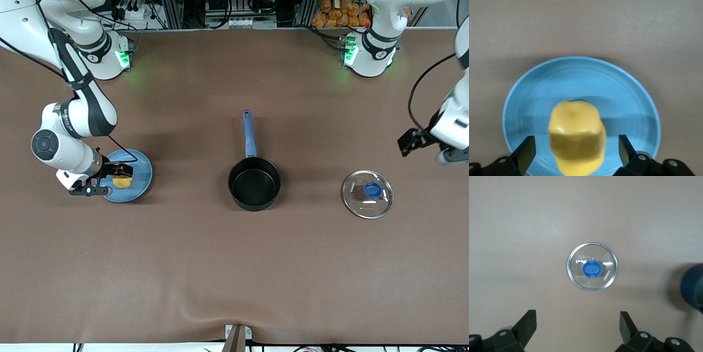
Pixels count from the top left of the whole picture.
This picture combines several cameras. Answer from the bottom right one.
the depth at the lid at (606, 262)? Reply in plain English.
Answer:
Looking through the camera, the lid at (606, 262) is about 0.495 m away.
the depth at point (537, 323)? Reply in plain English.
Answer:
Looking through the camera, point (537, 323) is about 0.542 m away.
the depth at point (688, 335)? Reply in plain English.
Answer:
Looking through the camera, point (688, 335) is about 0.505 m away.
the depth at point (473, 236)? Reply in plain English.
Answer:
Looking through the camera, point (473, 236) is about 0.518 m away.
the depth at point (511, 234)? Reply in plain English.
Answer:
Looking through the camera, point (511, 234) is about 0.508 m away.
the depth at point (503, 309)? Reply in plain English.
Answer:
Looking through the camera, point (503, 309) is about 0.545 m away.
